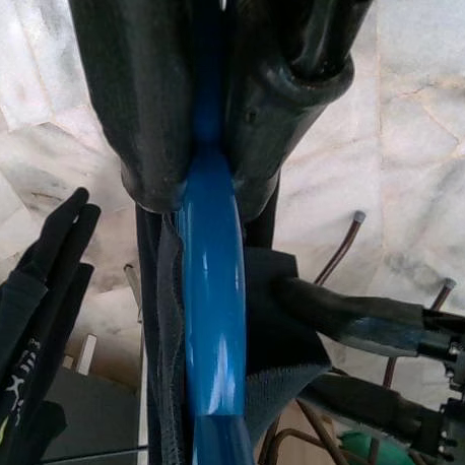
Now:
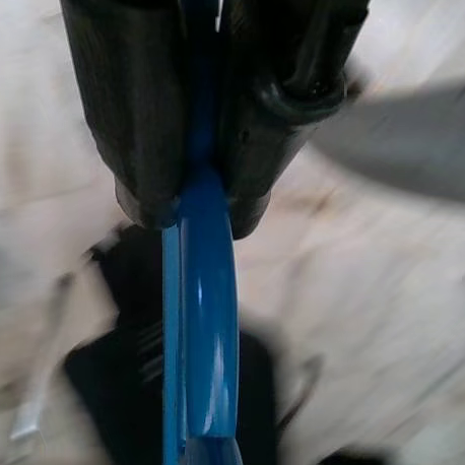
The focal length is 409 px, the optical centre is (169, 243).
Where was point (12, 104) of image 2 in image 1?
out of view
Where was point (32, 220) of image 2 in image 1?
hidden
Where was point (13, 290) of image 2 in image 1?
hidden
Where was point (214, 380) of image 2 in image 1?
on the gripper
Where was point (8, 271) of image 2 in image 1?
hidden
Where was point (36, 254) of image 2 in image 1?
hidden
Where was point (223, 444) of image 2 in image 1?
on the gripper
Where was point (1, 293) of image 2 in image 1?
hidden
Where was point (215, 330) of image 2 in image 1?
on the gripper
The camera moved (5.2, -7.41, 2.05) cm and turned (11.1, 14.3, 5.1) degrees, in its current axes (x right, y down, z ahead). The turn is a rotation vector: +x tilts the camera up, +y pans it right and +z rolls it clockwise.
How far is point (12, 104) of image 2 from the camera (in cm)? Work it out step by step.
In image 1: out of view, so can't triangulate
Estimated depth ≈ 75.1 cm
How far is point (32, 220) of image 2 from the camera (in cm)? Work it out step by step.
In image 1: hidden, so can't triangulate
Estimated depth ≈ 86.1 cm
